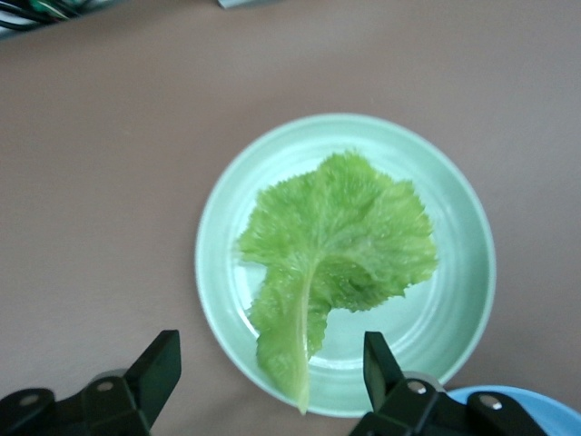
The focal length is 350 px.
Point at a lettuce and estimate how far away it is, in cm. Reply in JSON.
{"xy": [339, 233], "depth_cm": 23.4}
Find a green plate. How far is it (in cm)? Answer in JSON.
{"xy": [432, 327], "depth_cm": 24.1}
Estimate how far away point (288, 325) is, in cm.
22.3
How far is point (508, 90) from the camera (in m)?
0.298
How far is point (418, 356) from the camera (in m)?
0.231
